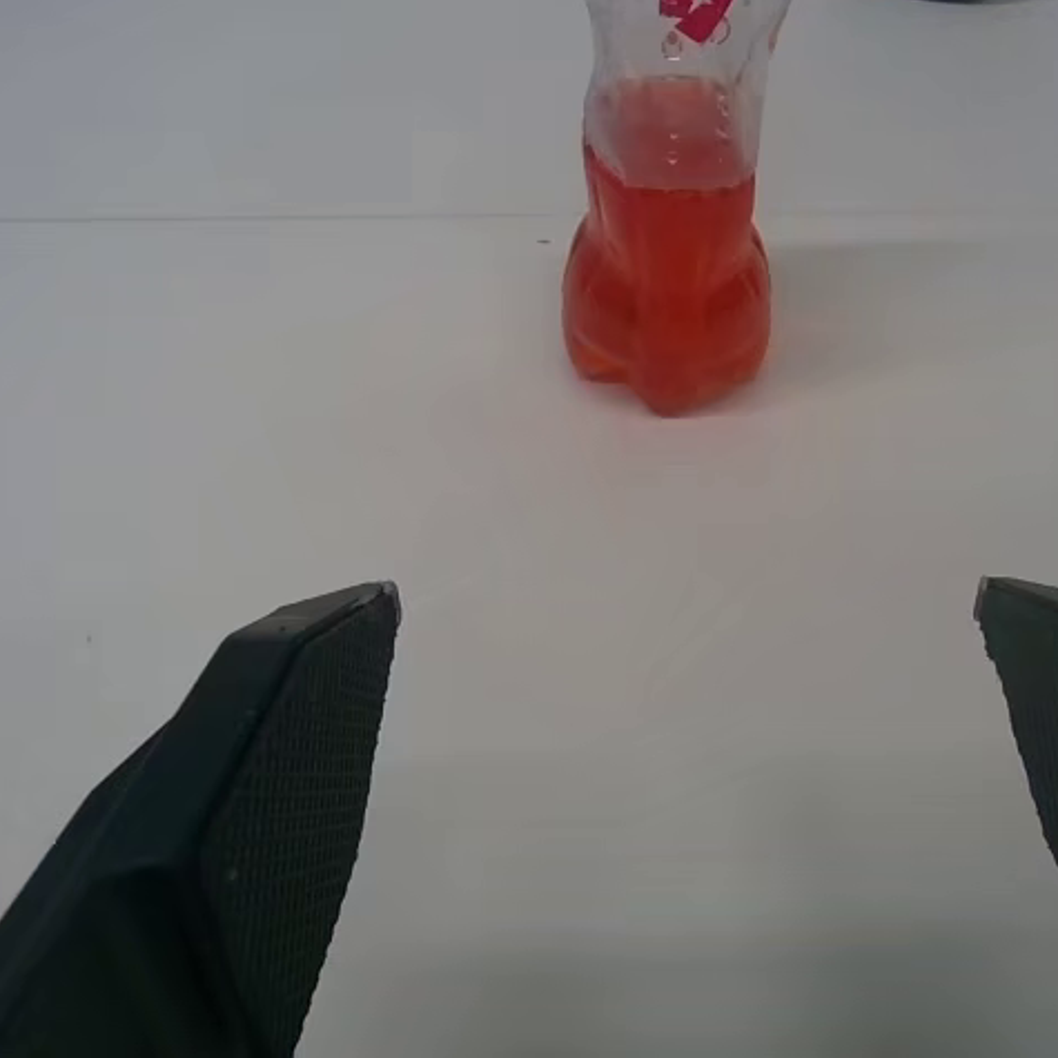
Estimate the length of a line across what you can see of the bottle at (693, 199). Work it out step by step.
Real span ≈ 4.0 cm
Opposite edges: (588, 192), (752, 203)
Span in pixels = sqrt((752 - 588)^2 + (203 - 192)^2) = 164 px
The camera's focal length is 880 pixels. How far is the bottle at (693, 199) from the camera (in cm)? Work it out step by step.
Depth = focal length * real span / span in pixels = 880 * 4.0 / 164 = 21.5 cm
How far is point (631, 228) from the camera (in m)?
0.21
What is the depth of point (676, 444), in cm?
23.3
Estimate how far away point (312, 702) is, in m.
0.08
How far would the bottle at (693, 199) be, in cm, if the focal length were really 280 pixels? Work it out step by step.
Depth = focal length * real span / span in pixels = 280 * 4.0 / 164 = 6.8 cm
